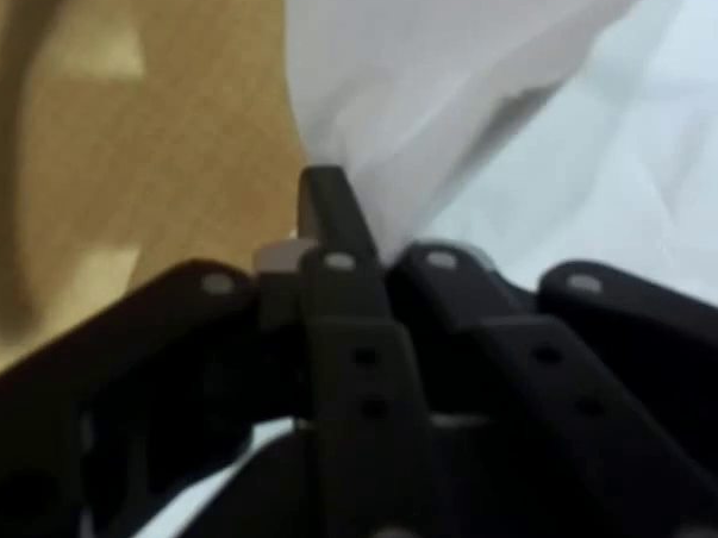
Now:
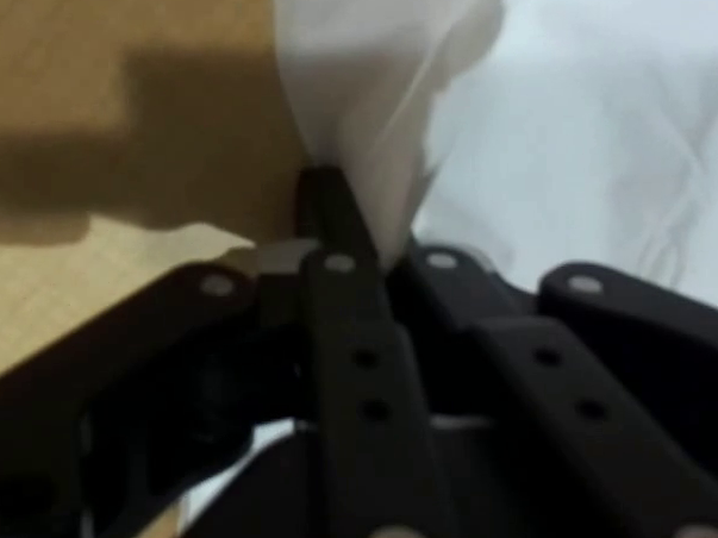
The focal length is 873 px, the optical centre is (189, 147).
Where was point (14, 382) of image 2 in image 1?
on the gripper
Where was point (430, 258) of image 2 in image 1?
on the gripper
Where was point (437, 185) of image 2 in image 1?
hidden
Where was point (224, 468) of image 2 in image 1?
on the gripper
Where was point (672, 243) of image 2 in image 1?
out of view
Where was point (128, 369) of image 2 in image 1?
on the gripper
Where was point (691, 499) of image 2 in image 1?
on the gripper
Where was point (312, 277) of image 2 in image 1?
on the gripper
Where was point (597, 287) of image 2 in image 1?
on the gripper
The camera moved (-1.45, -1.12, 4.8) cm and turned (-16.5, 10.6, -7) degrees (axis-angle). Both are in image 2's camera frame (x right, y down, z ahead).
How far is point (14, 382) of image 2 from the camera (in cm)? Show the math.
Same point in image 1: it moves with the camera, so can't triangulate
Estimated depth ≈ 10.1 cm
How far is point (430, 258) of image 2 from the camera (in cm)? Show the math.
Same point in image 1: it moves with the camera, so can't triangulate
Estimated depth ≈ 13.1 cm
